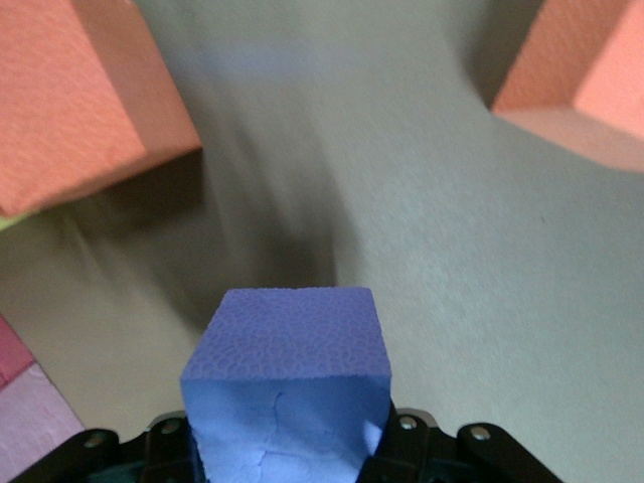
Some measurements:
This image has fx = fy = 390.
hey which is further back, pixel [113, 377] or pixel [201, 59]
Answer in a sentence.
=> In this photo, of pixel [113, 377] and pixel [201, 59], the more distant one is pixel [113, 377].
Say how far pixel [320, 286] is from pixel [138, 231]. Answer in a sentence.
=> The real-world distance between pixel [320, 286] and pixel [138, 231] is approximately 8.9 cm.
How far off is pixel [113, 377] from pixel [201, 59]? Answer in a sentence.
=> The distance of pixel [201, 59] from pixel [113, 377] is about 16.4 cm.
